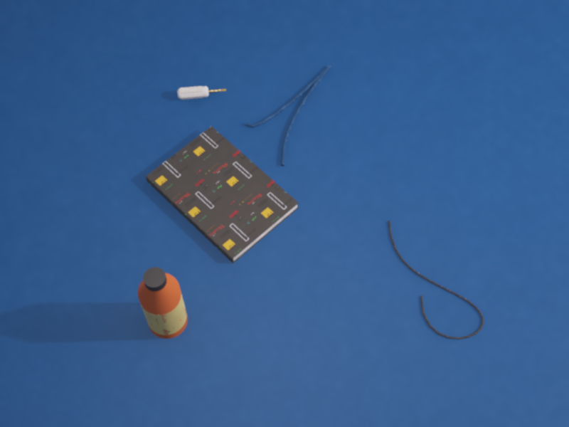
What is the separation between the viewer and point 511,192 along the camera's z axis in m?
1.378

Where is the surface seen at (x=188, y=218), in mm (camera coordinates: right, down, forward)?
(-151, 7, 1345)

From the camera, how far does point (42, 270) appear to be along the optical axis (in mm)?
1313

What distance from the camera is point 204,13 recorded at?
1.569 meters

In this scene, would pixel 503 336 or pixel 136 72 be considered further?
pixel 136 72

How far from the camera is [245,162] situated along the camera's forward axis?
4.559 ft

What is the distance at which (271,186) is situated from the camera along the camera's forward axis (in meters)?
1.367

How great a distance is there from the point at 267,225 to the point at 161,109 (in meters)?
0.297

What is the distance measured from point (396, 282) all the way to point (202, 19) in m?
0.616

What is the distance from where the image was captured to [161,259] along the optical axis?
4.335 ft

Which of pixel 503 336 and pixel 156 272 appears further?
pixel 503 336

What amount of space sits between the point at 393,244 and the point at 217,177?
0.298 meters

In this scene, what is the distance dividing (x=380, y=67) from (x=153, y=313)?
617 mm

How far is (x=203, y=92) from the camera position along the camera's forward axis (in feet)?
4.788

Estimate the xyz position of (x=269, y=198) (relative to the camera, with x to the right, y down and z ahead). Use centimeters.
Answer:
(-2.4, -2.4, 135.6)

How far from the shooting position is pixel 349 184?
4.549ft
